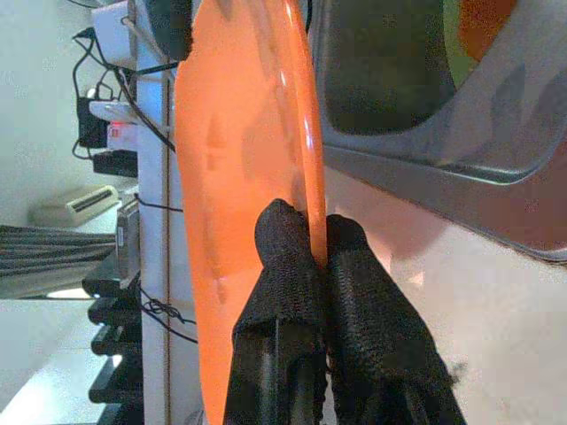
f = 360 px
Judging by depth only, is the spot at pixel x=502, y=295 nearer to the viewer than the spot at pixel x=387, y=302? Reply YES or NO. NO
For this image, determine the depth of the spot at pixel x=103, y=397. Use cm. 66.5
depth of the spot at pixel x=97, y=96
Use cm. 56.2
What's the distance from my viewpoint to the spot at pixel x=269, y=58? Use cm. 13.4
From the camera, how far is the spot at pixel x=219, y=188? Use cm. 22.4
